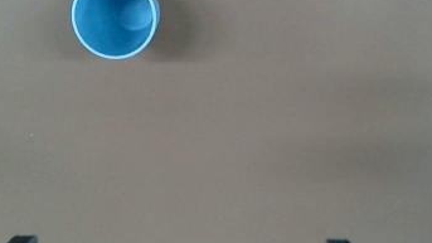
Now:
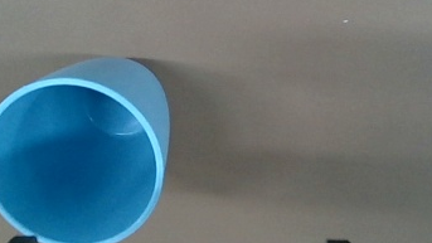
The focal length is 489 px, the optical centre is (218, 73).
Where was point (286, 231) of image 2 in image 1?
[233, 83]
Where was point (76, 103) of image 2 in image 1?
[109, 11]
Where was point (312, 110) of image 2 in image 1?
[241, 8]
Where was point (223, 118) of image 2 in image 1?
[192, 17]
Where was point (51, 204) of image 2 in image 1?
[103, 47]
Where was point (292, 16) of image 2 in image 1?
out of view
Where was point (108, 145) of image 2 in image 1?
[128, 34]
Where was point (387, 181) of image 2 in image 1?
[288, 49]
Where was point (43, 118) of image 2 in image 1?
[95, 12]
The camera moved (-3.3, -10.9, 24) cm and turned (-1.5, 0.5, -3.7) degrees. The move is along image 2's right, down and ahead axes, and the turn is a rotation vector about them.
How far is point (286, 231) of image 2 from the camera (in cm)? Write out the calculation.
In image 1: (233, 83)
Lens distortion: small
Without the rotation = (233, 83) rotated by (1.5, -0.5, 3.7) degrees = (228, 71)
Parallax in y = 71 - 231 = -160 px
Pixels from centre = 71 - 73 = -2 px
Depth = (focal length * move down - pixels from centre * move ahead) / parallax = (489 * (-10.9) - (-2) * 24) / (-160) = (-5330.1 - (-48)) / (-160) = -5282.1 / (-160) = 33.0 cm
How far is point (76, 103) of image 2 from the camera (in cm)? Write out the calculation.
In image 1: (109, 11)
Lens distortion: small
Without the rotation = (109, 11) rotated by (1.5, -0.5, 3.7) degrees = (109, -9)
Parallax in y = -9 - 103 = -112 px
Pixels from centre = -9 - 73 = -82 px
Depth = (focal length * move down - pixels from centre * move ahead) / parallax = (489 * (-10.9) - (-82) * 24) / (-112) = (-5330.1 - (-1968)) / (-112) = -3362.1 / (-112) = 30.0 cm
